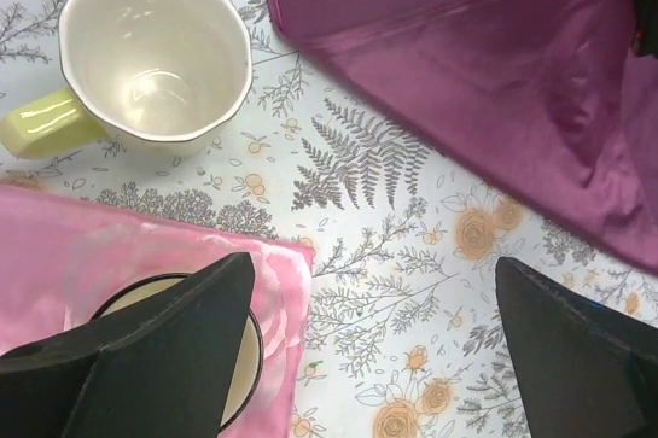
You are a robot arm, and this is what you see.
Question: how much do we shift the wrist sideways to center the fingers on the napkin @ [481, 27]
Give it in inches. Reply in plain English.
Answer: 3.7 in right, more or less.

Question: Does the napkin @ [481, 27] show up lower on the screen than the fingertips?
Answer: No.

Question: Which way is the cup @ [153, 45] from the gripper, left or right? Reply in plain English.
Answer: Left, judging by the image.

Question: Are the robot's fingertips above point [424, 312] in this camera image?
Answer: Yes.

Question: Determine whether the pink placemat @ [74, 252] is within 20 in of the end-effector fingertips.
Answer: yes

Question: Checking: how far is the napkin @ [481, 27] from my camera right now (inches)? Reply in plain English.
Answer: The depth is 16.8 in.

